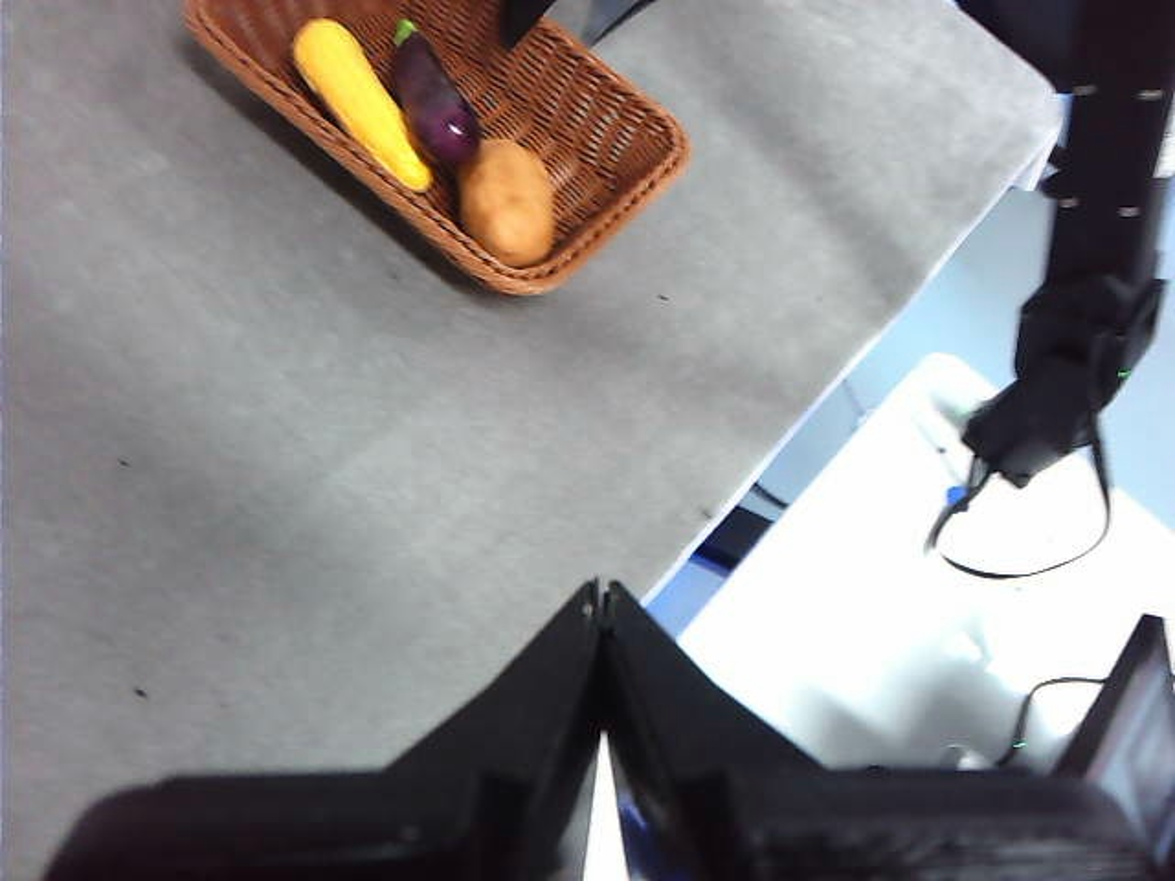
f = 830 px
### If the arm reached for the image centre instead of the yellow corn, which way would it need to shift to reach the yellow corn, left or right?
left

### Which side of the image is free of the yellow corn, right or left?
right

